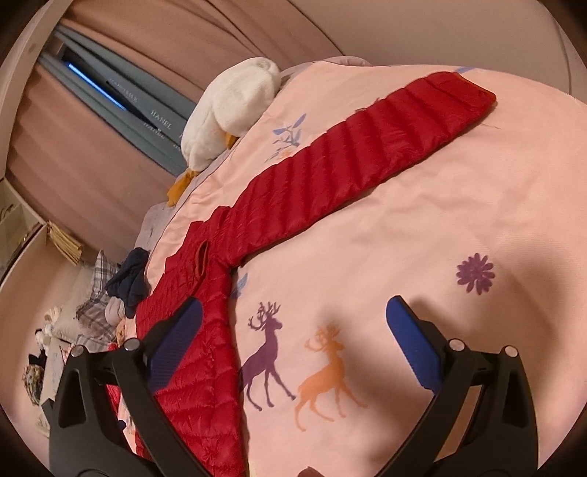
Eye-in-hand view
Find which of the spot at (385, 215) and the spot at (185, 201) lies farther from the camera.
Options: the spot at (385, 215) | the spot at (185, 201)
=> the spot at (185, 201)
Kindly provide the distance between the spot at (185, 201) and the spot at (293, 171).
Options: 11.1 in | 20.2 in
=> 20.2 in
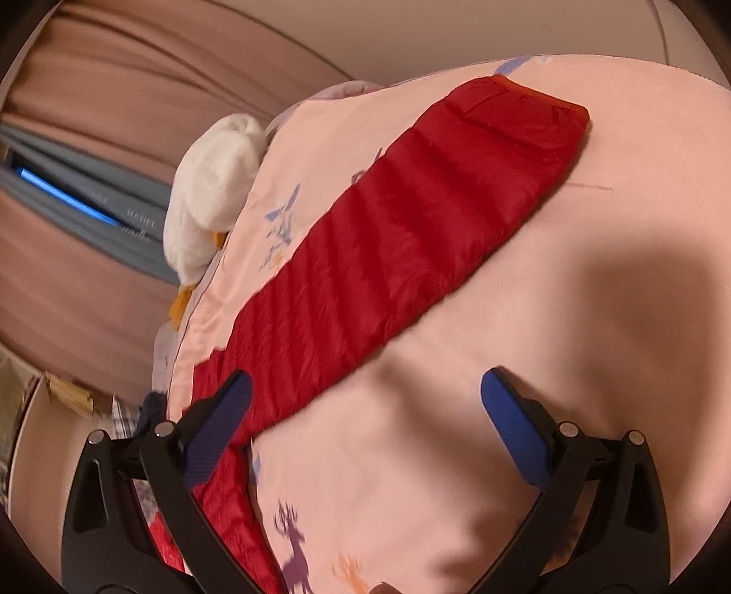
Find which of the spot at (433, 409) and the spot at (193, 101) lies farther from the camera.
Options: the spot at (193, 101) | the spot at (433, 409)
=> the spot at (193, 101)
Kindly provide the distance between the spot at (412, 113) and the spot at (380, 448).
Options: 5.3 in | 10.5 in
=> 10.5 in
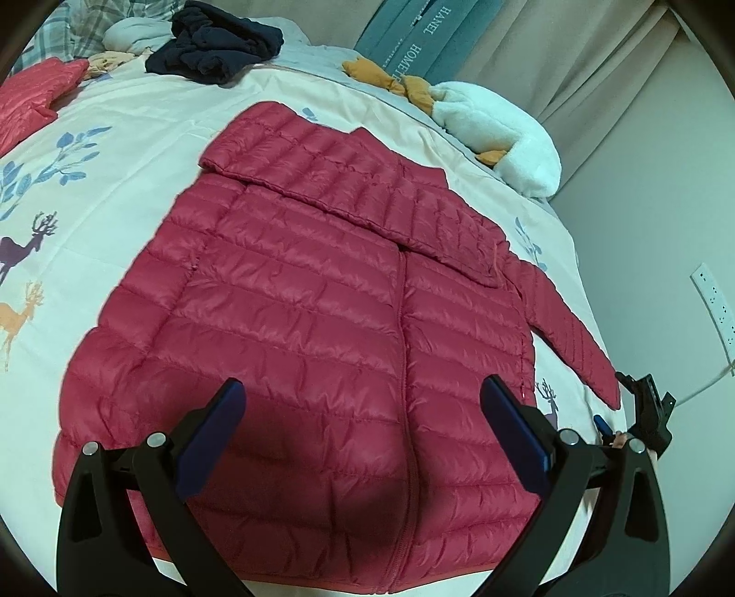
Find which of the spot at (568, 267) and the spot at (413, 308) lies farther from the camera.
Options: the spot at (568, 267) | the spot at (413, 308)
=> the spot at (568, 267)
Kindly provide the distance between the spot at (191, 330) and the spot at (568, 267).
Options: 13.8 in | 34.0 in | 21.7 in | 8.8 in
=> 34.0 in
